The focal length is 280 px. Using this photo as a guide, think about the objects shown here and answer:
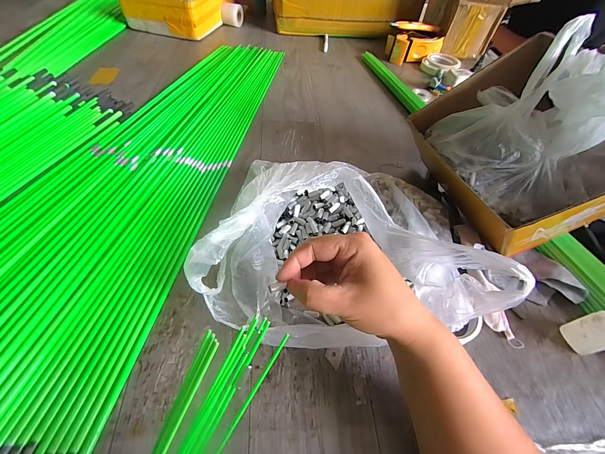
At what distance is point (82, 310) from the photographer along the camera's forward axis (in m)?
0.321

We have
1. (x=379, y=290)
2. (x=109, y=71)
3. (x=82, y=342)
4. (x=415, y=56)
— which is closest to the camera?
(x=379, y=290)

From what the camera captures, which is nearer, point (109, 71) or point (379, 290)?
point (379, 290)

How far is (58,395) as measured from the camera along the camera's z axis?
0.272 meters

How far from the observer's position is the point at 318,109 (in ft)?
2.077

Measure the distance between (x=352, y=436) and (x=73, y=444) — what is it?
0.816ft

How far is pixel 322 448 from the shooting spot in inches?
10.37

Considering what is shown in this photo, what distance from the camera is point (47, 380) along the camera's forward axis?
0.278 meters

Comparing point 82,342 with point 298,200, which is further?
point 298,200

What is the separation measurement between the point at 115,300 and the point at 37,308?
7.4 centimetres

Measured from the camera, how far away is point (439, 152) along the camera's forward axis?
398 millimetres

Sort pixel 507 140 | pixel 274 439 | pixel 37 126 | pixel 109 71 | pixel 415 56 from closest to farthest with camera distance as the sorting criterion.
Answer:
pixel 274 439, pixel 507 140, pixel 37 126, pixel 109 71, pixel 415 56

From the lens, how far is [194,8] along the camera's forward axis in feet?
2.481

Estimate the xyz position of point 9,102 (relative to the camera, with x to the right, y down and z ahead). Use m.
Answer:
(-0.546, -0.231, 0.530)

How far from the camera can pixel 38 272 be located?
0.335 m

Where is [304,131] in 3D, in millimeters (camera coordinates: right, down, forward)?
(3, -194, 579)

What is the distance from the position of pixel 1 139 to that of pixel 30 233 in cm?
25.1

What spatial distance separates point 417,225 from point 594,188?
0.656 feet

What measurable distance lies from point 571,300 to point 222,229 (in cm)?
42.7

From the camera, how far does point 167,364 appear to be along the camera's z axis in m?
0.298

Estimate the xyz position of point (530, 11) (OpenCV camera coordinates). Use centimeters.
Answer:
(79.5, -75.1, 99.3)

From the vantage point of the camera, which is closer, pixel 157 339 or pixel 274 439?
pixel 274 439

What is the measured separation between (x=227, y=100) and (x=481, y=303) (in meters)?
0.586
